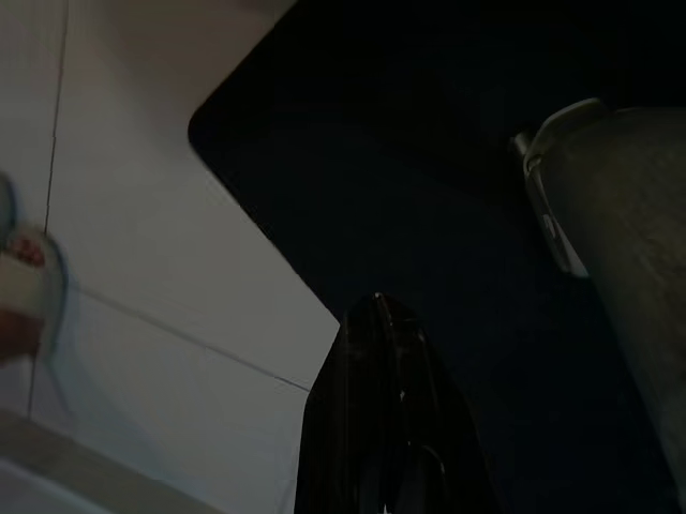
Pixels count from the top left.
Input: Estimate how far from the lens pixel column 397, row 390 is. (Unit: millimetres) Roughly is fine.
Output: 72 millimeters
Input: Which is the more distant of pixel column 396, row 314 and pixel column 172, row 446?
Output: pixel column 172, row 446
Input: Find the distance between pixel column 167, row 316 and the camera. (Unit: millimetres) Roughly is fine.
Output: 747 millimeters
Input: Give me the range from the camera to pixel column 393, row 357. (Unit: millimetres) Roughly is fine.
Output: 78 millimeters
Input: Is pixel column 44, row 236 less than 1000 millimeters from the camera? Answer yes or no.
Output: yes
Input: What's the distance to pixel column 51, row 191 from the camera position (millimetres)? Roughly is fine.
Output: 725 millimeters
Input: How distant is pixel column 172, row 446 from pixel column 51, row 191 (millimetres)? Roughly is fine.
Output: 512 millimeters
